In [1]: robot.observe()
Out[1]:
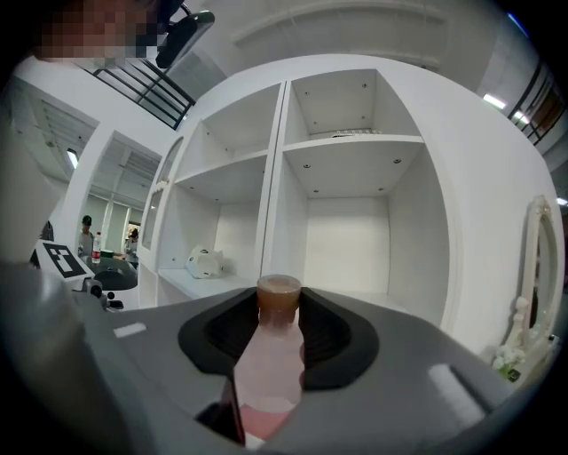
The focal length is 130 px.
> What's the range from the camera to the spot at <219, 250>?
The distance between the lens and the spot at <219, 250> is 57.5 centimetres.
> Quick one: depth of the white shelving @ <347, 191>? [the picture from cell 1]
The distance from the camera to the white shelving @ <347, 191> is 37.1 centimetres.
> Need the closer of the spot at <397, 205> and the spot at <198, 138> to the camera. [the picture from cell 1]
The nearer to the camera, of the spot at <397, 205> and the spot at <198, 138>, is the spot at <397, 205>.
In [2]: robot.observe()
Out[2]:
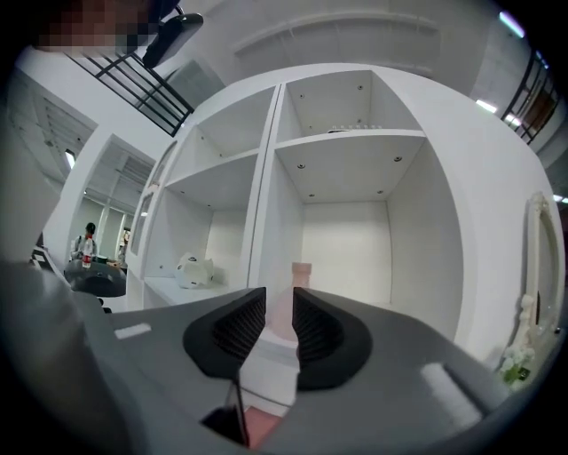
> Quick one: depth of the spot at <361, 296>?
The estimated depth of the spot at <361, 296> from the camera is 30.7 centimetres.
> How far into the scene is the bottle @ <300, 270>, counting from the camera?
The z-distance from the camera to the bottle @ <300, 270> is 19.3 centimetres.
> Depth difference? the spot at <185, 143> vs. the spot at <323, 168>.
Along the optical axis, the spot at <185, 143> lies beyond the spot at <323, 168> by 17.3 centimetres.
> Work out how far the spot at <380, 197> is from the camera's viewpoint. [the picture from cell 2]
The photo places the spot at <380, 197> at a depth of 33.0 centimetres.
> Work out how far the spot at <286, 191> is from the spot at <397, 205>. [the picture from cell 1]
The spot at <286, 191> and the spot at <397, 205> sit about 29.2 centimetres from each other.
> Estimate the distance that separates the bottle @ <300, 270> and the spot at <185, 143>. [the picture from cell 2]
The 3D distance between the bottle @ <300, 270> and the spot at <185, 143> comes to 63.9 centimetres.
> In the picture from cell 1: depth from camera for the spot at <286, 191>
Seen from the camera, the spot at <286, 191> lies at a depth of 26.0 centimetres.
